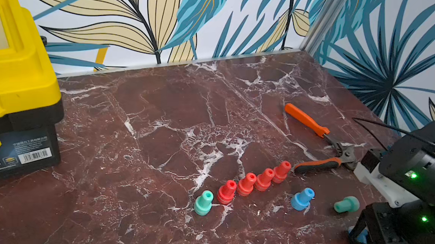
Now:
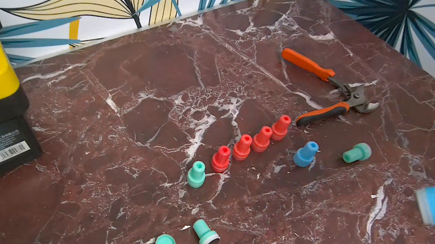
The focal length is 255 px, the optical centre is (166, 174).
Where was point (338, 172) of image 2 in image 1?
[330, 219]
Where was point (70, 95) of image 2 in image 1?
[91, 113]
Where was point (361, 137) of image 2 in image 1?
[351, 191]
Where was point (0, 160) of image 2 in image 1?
[22, 162]
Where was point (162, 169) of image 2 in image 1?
[171, 193]
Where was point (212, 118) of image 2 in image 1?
[220, 154]
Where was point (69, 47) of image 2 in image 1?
[94, 70]
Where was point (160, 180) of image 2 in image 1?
[169, 203]
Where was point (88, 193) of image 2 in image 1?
[100, 206]
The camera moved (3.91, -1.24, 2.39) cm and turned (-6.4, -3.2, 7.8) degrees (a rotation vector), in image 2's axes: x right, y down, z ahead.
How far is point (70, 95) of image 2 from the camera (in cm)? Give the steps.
In image 1: (91, 113)
Lens distortion: small, but non-square pixels can throw off triangulation
Estimated depth ≈ 45.8 cm
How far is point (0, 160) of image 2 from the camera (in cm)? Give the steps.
In image 1: (22, 162)
Lens distortion: small
With the camera's turn undone = (22, 162) rotated by (6.4, 3.2, -7.8) degrees = (37, 152)
Shift in x = 37 − 0 = 37 px
Pixels from centre = 37 − 166 = -129 px
Depth = (focal length × move right − pixels from centre × move ahead) / shift = (255 × 3.91 − (-129) × 2.39) / 37 = (997.05 − (-308.31)) / 37 = 1305.36 / 37 = 35.3 cm
